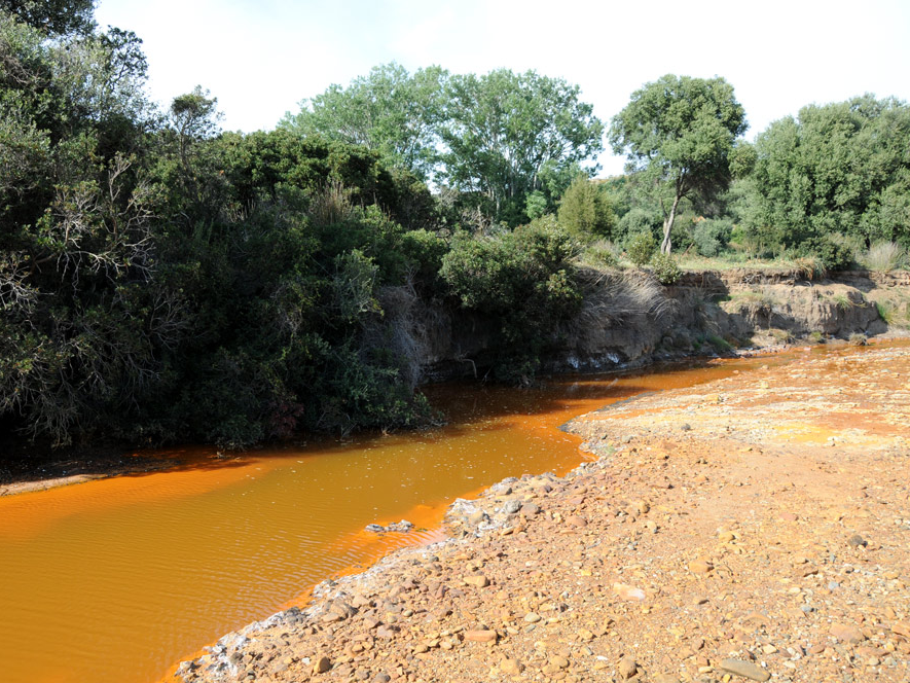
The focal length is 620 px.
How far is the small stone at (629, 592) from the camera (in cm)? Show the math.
Opposite edges: (612, 588), (645, 597)
True size: about 26.1 cm
Size in the image = sqrt((645 - 612)^2 + (597 - 588)^2) = 34 px
Depth = focal length * true size / size in the image = 620 * 26.1 / 34 = 475.9 cm
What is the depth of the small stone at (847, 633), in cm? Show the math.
Opposite edges: (829, 630), (865, 638)
True size: about 23.4 cm
Size in the image = sqrt((865 - 829)^2 + (638 - 630)^2) = 37 px
Depth = focal length * true size / size in the image = 620 * 23.4 / 37 = 392.1 cm
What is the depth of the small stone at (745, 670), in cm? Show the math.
Opposite edges: (721, 661), (770, 676)
True size: about 30.3 cm
Size in the image = sqrt((770 - 721)^2 + (676 - 661)^2) = 51 px
Depth = focal length * true size / size in the image = 620 * 30.3 / 51 = 368.4 cm
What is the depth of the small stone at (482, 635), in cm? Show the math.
Opposite edges: (463, 635), (497, 635)
True size: about 23.1 cm
Size in the image = 497 - 463 = 34 px
Depth = focal length * true size / size in the image = 620 * 23.1 / 34 = 421.2 cm
